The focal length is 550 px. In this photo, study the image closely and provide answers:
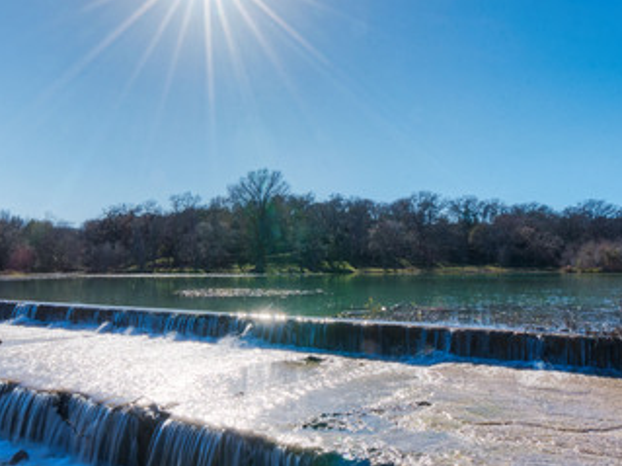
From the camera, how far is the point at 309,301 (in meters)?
30.2

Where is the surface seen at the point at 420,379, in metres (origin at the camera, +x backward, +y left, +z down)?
(-10.35, -2.05, 2.81)

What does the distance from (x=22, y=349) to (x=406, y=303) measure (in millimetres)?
18480

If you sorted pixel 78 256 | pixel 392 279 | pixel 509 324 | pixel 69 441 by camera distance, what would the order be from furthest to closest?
pixel 78 256 → pixel 392 279 → pixel 509 324 → pixel 69 441

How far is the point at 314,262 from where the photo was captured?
79.4m

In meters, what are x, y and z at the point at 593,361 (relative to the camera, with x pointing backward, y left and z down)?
(-11.27, -5.71, 2.66)

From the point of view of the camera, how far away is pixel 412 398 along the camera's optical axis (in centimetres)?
878

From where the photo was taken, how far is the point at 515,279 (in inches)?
2069

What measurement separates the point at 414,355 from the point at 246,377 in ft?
14.0

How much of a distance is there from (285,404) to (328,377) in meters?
2.33

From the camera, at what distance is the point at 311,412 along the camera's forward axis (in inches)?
312

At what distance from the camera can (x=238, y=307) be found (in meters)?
26.9

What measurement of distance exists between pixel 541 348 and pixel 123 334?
12182mm

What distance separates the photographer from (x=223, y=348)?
14548 millimetres

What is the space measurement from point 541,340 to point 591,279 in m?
41.8

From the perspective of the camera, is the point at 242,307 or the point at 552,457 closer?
the point at 552,457

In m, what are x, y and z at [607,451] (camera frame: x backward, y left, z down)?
(-6.15, -3.31, 2.47)

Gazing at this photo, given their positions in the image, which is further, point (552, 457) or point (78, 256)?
point (78, 256)

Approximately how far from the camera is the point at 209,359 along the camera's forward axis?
12.7 metres

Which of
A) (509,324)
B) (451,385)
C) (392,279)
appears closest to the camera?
(451,385)

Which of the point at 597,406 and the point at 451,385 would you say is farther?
the point at 451,385

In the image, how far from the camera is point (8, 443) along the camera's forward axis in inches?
331

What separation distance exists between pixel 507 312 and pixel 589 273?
46478 mm
